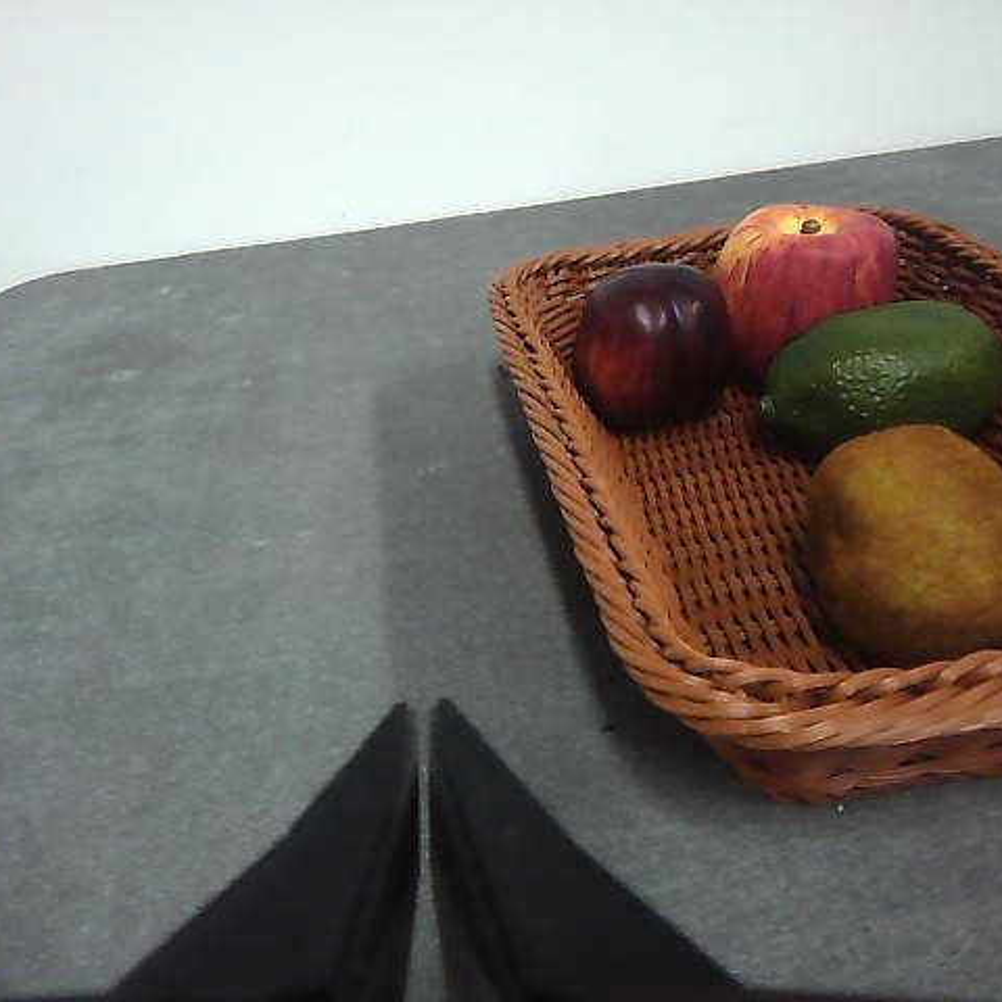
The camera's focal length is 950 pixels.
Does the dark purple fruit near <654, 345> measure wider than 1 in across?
Yes.
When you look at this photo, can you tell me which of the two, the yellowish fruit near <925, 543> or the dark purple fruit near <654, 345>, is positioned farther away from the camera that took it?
I'd go with the dark purple fruit.
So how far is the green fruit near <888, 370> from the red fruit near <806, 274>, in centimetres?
approx 5.7 cm
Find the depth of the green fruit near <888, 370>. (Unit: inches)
12.5 in or so.
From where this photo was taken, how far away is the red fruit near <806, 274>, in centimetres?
Somewhere near 35.5 cm.
